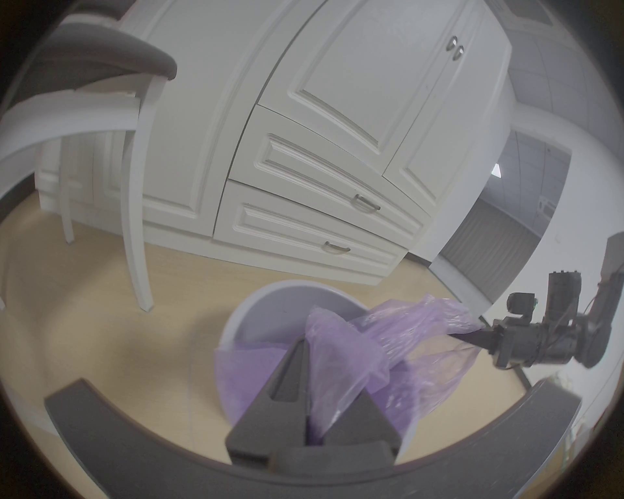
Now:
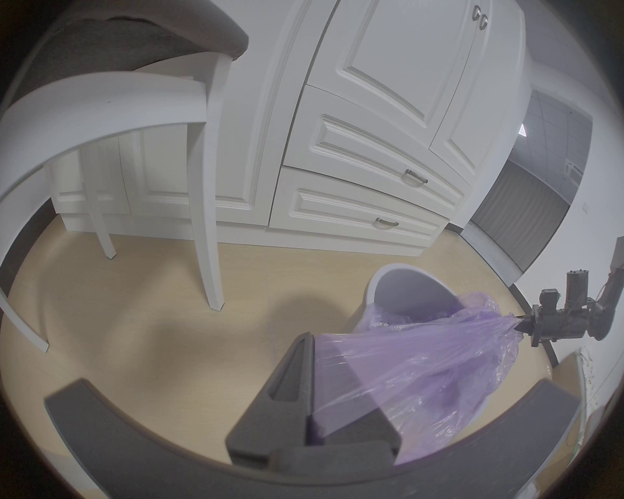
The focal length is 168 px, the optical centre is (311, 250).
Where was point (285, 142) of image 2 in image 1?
[232, 157]
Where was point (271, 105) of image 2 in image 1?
[223, 120]
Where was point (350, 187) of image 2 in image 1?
[296, 207]
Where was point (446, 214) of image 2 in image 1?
[403, 243]
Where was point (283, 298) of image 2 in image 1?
[213, 310]
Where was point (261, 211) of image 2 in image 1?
[205, 221]
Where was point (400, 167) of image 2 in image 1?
[350, 192]
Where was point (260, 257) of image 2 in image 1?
[202, 267]
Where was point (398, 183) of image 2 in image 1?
[348, 207]
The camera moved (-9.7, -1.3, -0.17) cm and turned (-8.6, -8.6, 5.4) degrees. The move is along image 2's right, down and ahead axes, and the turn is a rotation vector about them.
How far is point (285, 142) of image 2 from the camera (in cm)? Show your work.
In image 1: (232, 157)
Lens distortion: too large to triangulate
Estimated depth ~ 33.0 cm
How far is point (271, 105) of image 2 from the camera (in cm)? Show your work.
In image 1: (223, 120)
Lens distortion: too large to triangulate
Estimated depth ~ 26.8 cm
